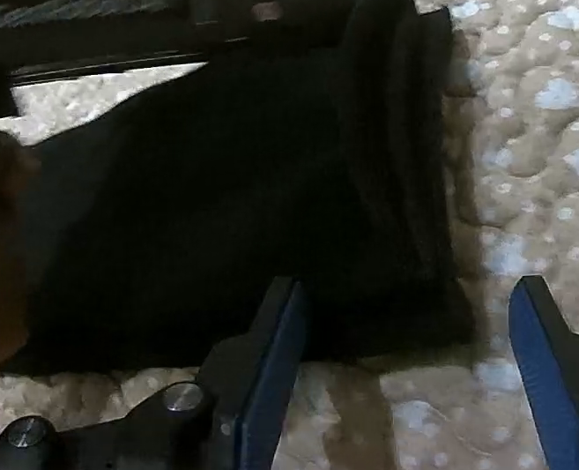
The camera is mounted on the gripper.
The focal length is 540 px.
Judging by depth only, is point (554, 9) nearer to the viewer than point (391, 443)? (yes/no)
no
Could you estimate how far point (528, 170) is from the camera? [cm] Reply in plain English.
13.6 centimetres from the camera.
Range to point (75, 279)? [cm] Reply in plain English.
20.5 centimetres from the camera.
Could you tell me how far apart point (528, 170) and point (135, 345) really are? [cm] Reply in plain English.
~13.7 centimetres
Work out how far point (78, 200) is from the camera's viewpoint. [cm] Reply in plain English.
It's about 23.1 centimetres away.
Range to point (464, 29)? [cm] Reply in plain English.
It's roughly 16.9 centimetres from the lens.
